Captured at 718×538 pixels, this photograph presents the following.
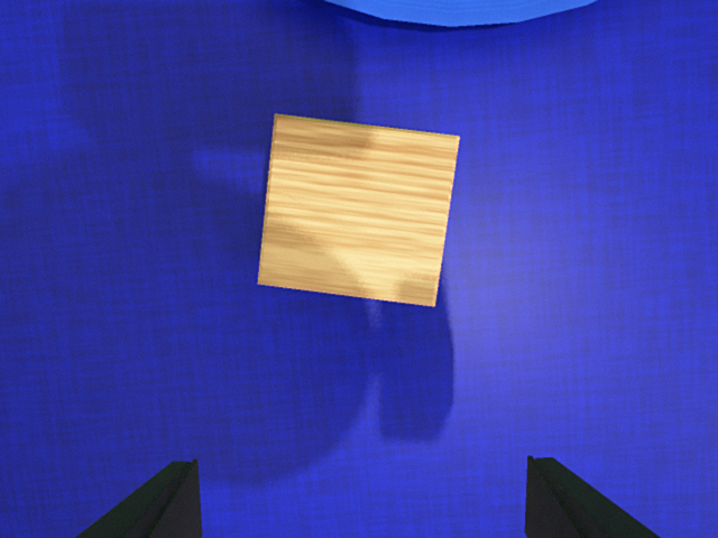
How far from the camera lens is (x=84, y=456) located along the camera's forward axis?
0.167m

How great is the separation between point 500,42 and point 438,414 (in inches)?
4.67

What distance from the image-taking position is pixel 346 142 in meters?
0.129

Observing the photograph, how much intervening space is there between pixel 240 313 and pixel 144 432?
0.176 ft

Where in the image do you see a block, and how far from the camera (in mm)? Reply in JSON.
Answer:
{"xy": [357, 209], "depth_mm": 131}

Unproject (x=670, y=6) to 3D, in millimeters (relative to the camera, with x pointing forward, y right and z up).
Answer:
(145, 92, 78)

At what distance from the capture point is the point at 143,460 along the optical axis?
0.167 metres

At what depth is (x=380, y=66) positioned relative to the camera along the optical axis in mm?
149

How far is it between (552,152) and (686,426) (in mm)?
100

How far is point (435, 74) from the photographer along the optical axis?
14.9cm

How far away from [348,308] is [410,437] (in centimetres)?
4.8

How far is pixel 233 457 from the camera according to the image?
166mm

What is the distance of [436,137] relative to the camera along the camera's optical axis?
0.128 m

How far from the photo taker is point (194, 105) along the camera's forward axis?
0.500ft

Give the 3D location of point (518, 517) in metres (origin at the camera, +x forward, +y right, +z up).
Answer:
(0.165, 0.054, -0.084)
